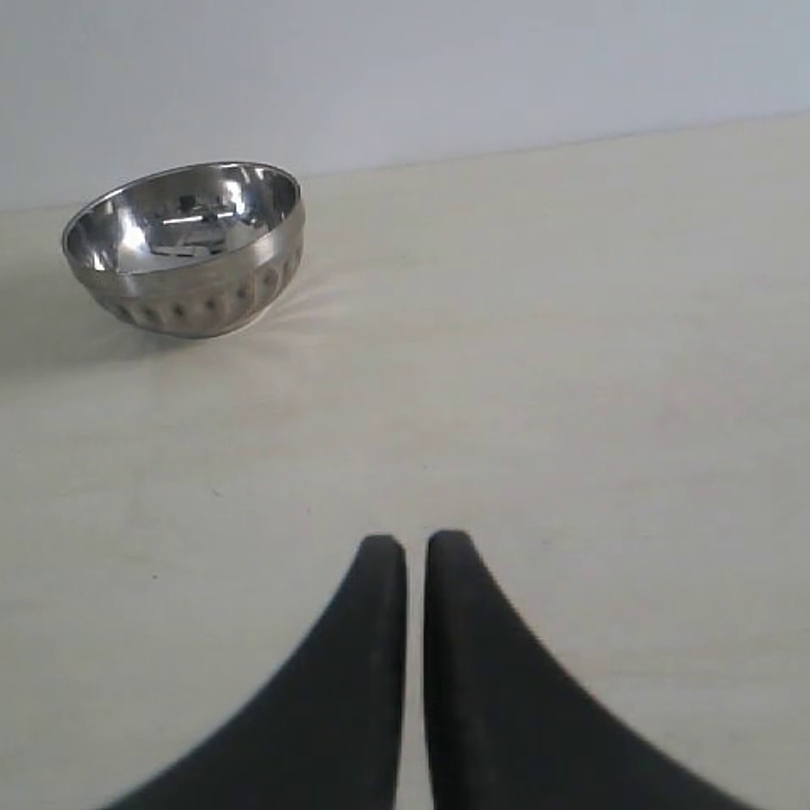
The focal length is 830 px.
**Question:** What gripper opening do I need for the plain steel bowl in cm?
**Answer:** 12 cm.

